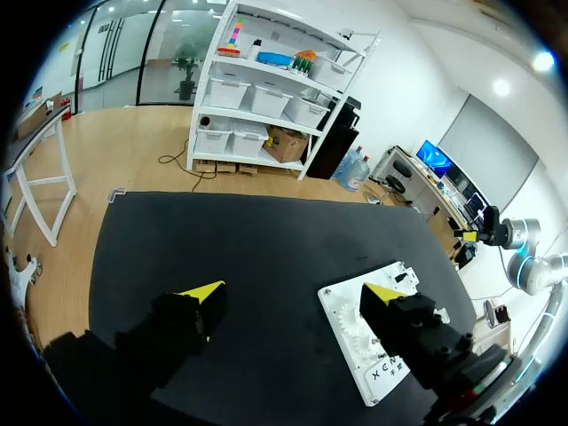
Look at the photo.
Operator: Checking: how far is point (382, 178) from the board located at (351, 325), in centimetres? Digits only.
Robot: 304.9
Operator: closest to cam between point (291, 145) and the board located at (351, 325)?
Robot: board located at (351, 325)
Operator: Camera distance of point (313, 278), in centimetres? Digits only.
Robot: 31.3
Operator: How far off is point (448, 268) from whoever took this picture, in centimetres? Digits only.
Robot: 60.0
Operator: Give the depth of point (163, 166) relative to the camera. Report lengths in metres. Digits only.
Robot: 1.216
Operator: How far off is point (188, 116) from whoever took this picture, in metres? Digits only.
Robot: 1.920
